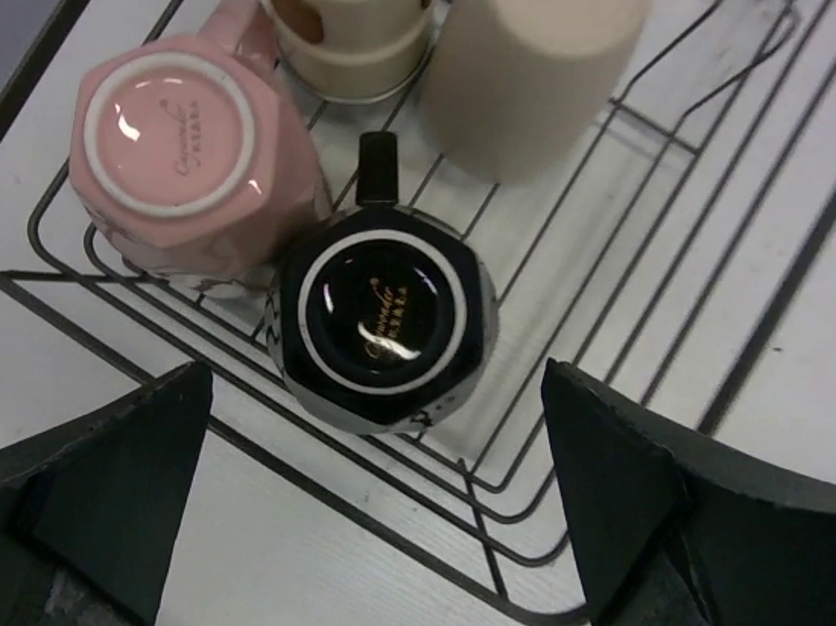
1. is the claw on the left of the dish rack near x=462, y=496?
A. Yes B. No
A. Yes
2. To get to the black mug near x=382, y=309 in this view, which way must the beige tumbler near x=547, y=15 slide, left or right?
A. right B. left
B. left
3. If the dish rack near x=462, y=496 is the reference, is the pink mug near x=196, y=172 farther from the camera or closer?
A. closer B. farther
A. closer
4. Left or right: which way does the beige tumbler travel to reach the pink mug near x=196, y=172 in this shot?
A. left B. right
A. left
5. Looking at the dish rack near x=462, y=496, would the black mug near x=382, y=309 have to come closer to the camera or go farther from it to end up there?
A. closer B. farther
B. farther
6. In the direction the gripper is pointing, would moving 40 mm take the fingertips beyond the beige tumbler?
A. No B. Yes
A. No
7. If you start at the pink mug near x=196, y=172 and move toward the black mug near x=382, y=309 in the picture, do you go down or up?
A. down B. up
A. down
